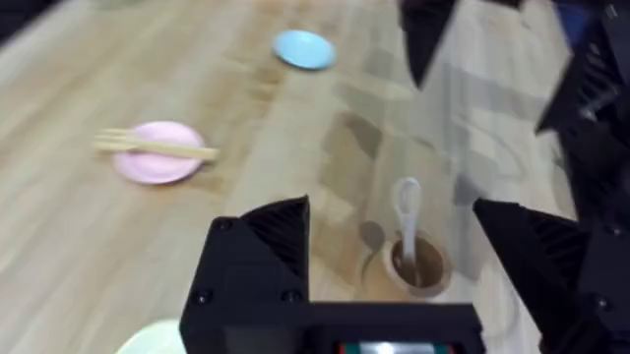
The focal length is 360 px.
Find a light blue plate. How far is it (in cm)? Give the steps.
Location: (302, 48)
Edges: (271, 43), (334, 56)
Apparent size = sqrt((334 - 271)^2 + (56 - 43)^2) = 64 px
True size: about 9.0 cm
Depth = focal length * true size / apparent size = 360 * 9.0 / 64 = 50.6 cm
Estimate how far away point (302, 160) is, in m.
0.398
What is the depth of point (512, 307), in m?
0.340
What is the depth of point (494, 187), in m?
0.424
